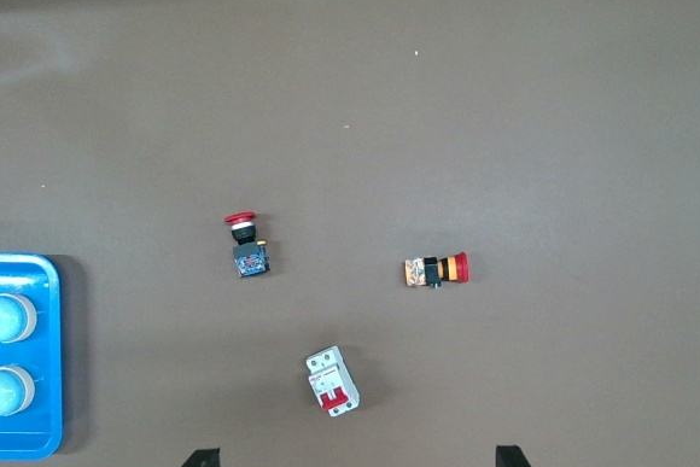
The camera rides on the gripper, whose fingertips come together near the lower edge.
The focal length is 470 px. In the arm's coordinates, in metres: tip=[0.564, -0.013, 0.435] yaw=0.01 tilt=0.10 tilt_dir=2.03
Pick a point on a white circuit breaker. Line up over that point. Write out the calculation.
White circuit breaker: pixel (336, 392)
Spot straight below the gripper: (392, 323)
Gap right in the picture ~ -0.065 m
Gap up in the picture ~ -0.073 m
Picture right, in the arm's axes = (cos(yaw), sin(yaw)) = (cos(0.01), sin(0.01)) = (1.000, 0.010)
Picture up, in the arm's axes = (-sin(yaw), cos(yaw)) = (-0.010, 1.000)
Move = gap right * picture right + gap up * picture up = -0.065 * (1.000, 0.010) + (-0.073) * (-0.010, 1.000) = (-0.064, -0.074) m
Goal = tip + move = (0.564, -0.013) + (-0.064, -0.074) = (0.500, -0.087) m
Distance to move = sqrt((-0.064)**2 + (-0.074)**2) = 0.098 m
Lined up already (within 0.02 m)? 0.098 >= 0.02, so no
